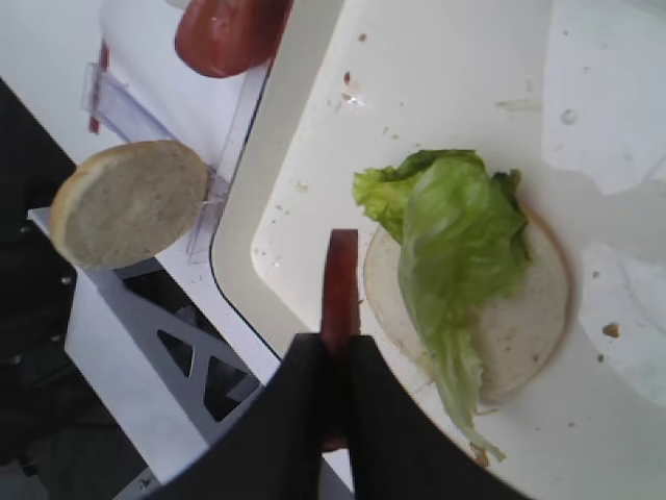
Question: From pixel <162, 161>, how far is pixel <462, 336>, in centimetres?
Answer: 18.7 centimetres.

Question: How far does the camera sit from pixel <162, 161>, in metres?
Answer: 0.285 metres.

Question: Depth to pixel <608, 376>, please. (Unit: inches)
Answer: 7.8 inches.

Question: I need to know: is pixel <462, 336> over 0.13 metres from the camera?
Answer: Yep.

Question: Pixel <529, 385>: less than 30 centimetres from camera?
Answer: Yep.

